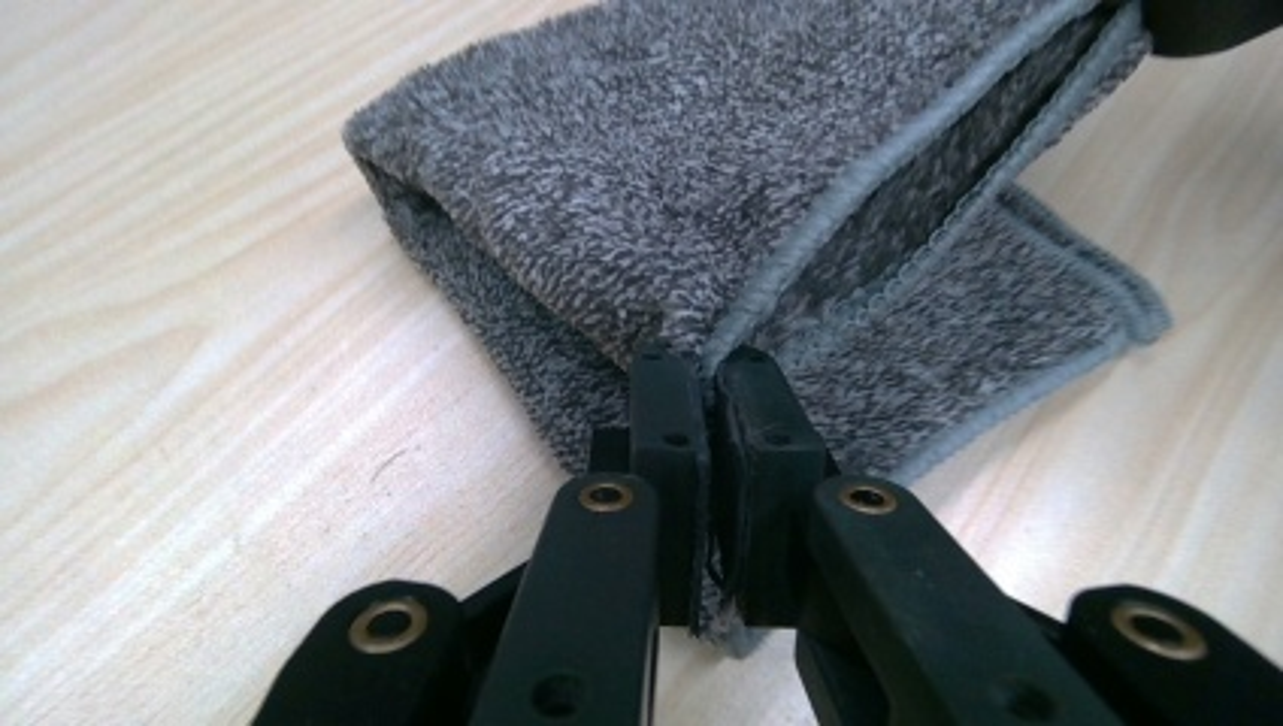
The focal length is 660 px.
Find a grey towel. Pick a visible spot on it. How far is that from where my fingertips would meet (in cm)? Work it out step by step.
Where the fingertips would meet: pixel (697, 406), depth ≈ 11.4 cm
Grey towel: pixel (706, 173), depth ≈ 13.1 cm
Forward = object depth − fingertip depth = 13.1 − 11.4 = 1.7 cm
Right of the fingertips ≈ 0.3 cm
Down from the fingertips ≈ -4.5 cm
Straight-line distance = √(forward² + right² + down²) = √(1.7² + 0.3² + (-4.5)²) = 4.8 cm
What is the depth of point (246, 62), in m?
0.200
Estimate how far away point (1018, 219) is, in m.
0.178
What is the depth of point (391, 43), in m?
0.206
